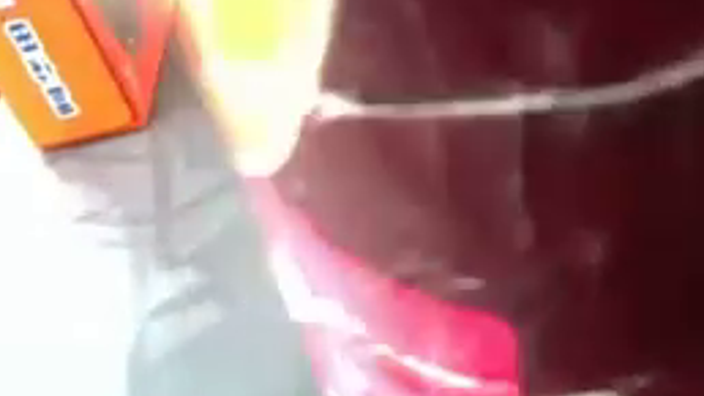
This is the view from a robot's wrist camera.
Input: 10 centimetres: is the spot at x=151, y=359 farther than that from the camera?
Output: yes
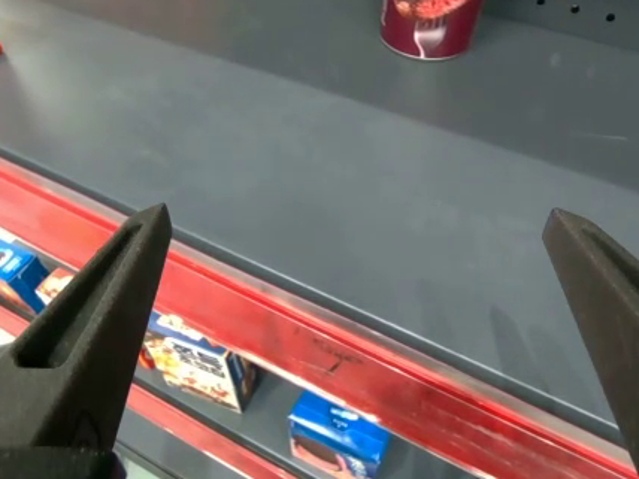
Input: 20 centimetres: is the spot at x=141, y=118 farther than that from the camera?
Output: yes
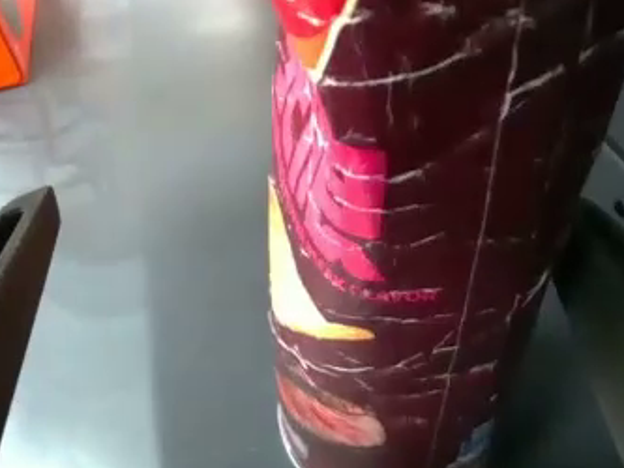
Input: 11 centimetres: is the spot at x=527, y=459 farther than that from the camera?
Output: yes
